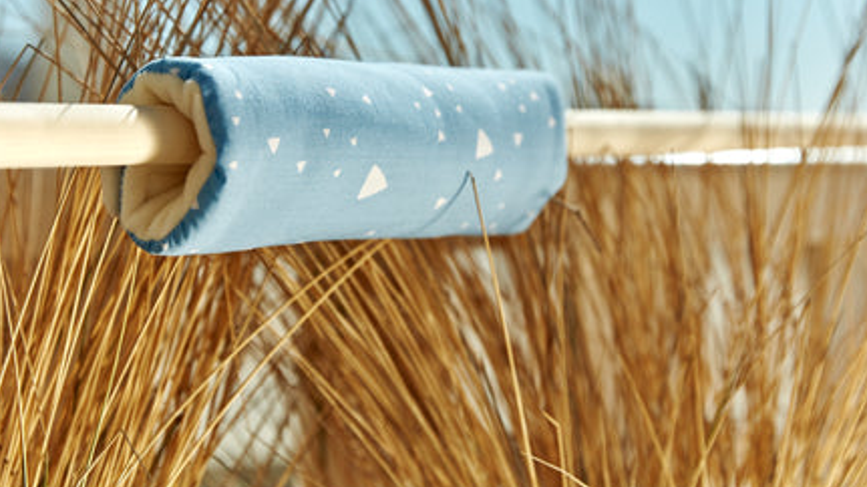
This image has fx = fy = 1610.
Query: How big is the rolled fabric tube near <338, 153> along its longest side? Use centimetres.
Result: 26.0 centimetres.
Query: need width of the rolled fabric tube near <338, 153>
Use centimetres.
Result: 10.0 centimetres.
Query: Distance of the rolled fabric tube near <338, 153> from the lens? Use centimetres.
Result: 90.1 centimetres.
